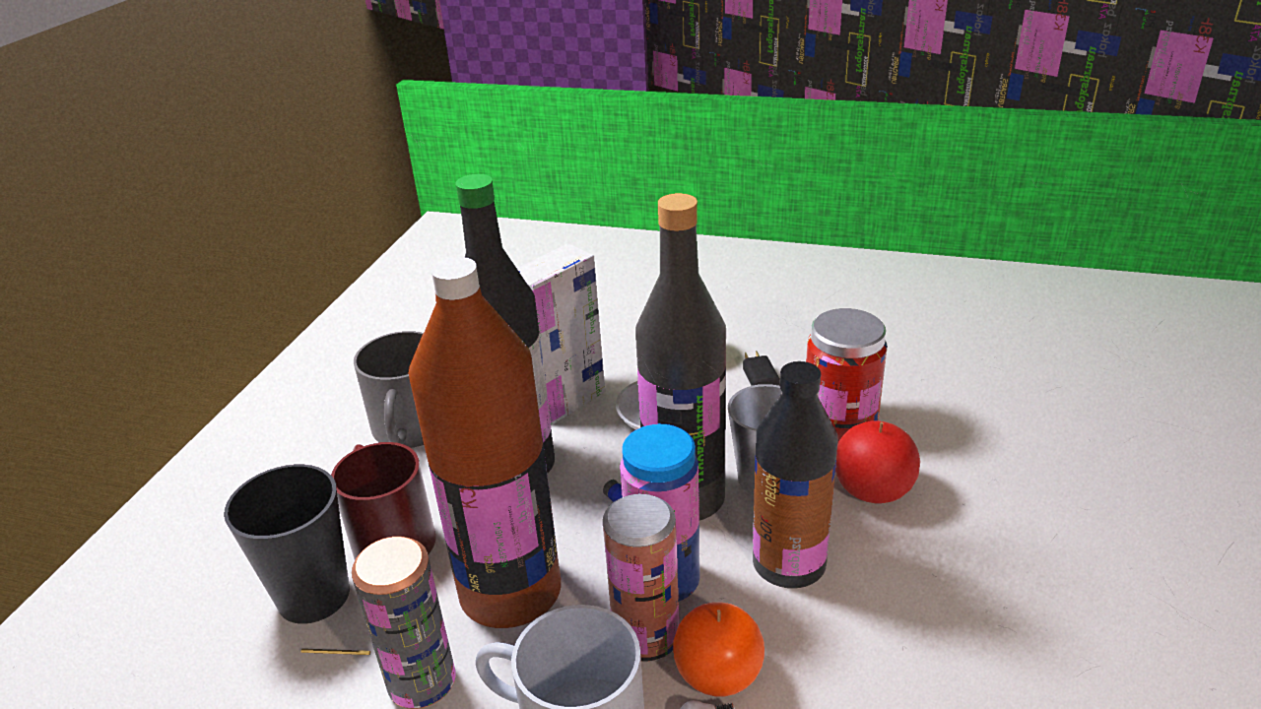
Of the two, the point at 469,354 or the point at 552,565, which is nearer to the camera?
the point at 469,354

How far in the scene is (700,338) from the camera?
76.4 centimetres

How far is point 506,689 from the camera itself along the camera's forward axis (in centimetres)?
69.8

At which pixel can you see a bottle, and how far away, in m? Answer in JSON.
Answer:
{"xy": [794, 482], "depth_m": 0.731}

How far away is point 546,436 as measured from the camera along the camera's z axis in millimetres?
914

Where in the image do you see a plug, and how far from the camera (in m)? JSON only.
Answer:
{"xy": [760, 370], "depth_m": 1.027}

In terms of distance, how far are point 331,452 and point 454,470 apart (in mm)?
343

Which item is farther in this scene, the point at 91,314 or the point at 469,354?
the point at 91,314

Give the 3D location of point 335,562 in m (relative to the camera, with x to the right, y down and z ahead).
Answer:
(-0.240, 0.170, 0.776)

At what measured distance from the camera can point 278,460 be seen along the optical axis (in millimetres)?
972

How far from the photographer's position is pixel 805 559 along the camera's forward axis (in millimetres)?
780

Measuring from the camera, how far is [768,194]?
1274 millimetres

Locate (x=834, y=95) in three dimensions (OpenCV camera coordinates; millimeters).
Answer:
(734, -932, 3424)

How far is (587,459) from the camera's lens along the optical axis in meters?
0.948

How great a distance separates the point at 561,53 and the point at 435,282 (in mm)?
3218

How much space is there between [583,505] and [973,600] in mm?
349

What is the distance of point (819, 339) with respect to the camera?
89.5cm

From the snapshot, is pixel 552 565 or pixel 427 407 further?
pixel 552 565

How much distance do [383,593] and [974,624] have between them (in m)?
0.457
